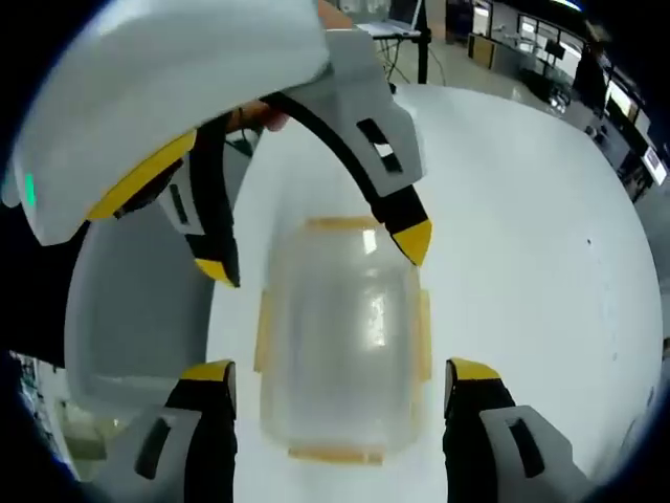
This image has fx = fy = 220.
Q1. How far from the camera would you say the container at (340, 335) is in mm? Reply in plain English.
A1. In camera coordinates, the container at (340, 335) has a depth of 206 millimetres.

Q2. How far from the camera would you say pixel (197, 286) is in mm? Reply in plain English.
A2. In camera coordinates, pixel (197, 286) has a depth of 257 millimetres.

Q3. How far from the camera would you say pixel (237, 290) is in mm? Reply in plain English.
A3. In camera coordinates, pixel (237, 290) has a depth of 243 millimetres.

